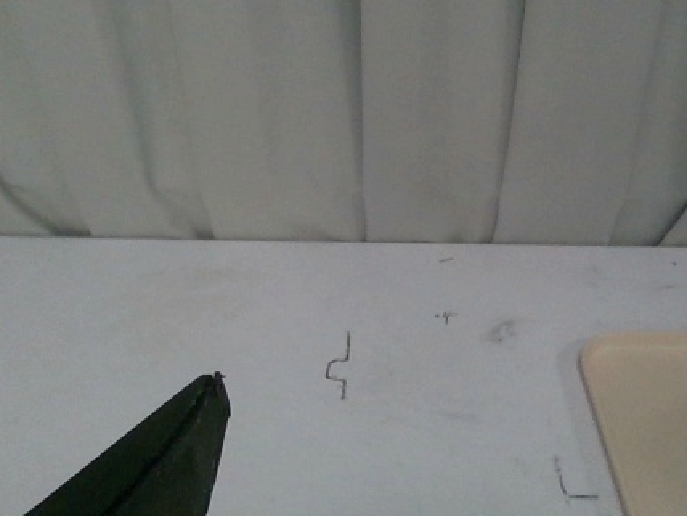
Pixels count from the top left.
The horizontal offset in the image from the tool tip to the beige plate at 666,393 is 6.7 in to the right.
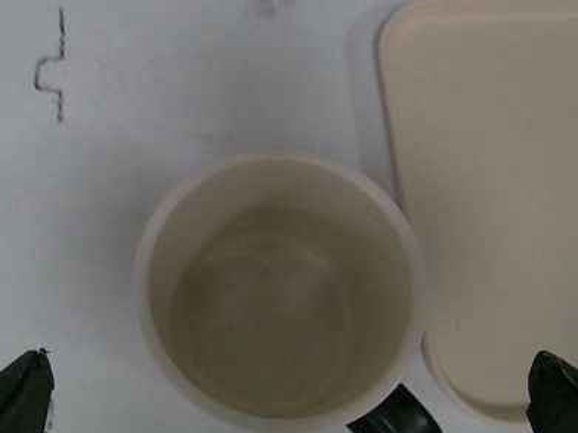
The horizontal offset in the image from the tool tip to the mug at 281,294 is 0.7 in to the right.
